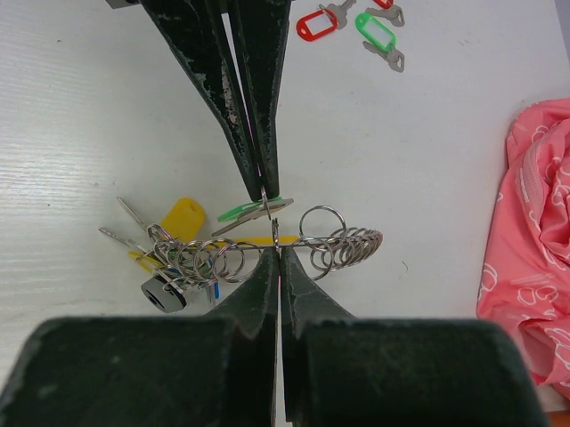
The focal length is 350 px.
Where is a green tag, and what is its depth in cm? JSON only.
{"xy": [377, 33], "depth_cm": 34.7}
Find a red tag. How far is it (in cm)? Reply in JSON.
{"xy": [304, 31], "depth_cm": 31.2}
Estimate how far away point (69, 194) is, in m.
0.21
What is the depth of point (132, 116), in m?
0.23
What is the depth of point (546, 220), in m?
0.35
